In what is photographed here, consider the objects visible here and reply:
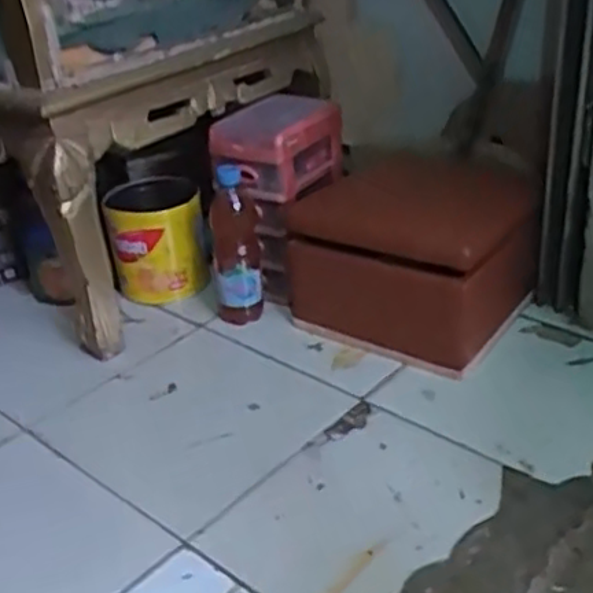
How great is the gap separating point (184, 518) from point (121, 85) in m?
0.53

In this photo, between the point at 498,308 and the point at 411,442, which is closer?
the point at 411,442

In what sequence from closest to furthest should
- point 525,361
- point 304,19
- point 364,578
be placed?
point 364,578, point 525,361, point 304,19

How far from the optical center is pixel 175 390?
1.04m

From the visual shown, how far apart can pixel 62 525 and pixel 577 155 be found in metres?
0.78

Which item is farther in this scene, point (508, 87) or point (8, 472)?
point (508, 87)

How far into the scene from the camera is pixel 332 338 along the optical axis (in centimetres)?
110.5

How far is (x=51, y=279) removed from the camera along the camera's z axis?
3.984ft

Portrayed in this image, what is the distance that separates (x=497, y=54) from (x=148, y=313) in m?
0.64

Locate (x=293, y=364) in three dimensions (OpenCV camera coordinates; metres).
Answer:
(-0.005, 0.091, 1.071)

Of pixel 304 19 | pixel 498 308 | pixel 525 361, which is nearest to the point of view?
pixel 525 361

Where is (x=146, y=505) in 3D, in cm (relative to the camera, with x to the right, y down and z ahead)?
(-15.9, 22.1, 85.1)

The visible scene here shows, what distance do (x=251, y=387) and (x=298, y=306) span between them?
8.06 inches

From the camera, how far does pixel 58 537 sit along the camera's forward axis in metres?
0.82

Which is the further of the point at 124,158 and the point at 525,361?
the point at 124,158

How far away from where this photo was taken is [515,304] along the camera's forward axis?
115.7 centimetres

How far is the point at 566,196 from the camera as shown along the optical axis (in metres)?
1.07

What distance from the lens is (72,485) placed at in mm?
895

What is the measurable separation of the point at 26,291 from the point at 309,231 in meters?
0.48

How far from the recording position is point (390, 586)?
0.75 m

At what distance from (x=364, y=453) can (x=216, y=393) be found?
22.1cm

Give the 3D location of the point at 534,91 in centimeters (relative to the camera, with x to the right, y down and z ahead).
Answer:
(34.0, -29.3, 113.0)

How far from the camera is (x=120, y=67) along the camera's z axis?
3.227 feet
